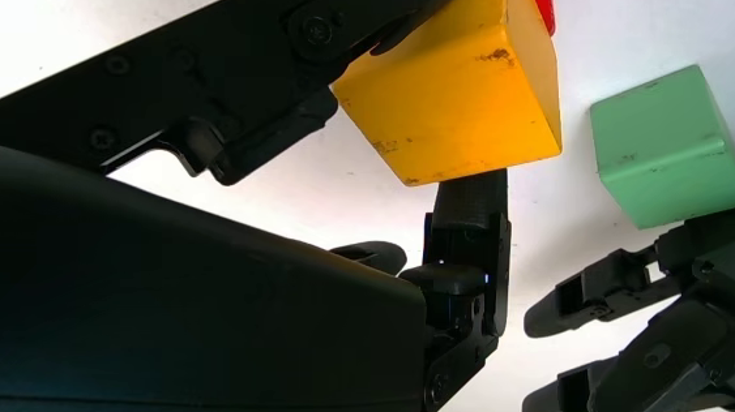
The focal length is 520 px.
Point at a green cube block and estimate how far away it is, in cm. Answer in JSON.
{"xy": [667, 161], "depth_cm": 20.8}
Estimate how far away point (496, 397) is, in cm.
63.9
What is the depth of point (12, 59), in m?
0.297
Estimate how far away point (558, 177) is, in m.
0.301
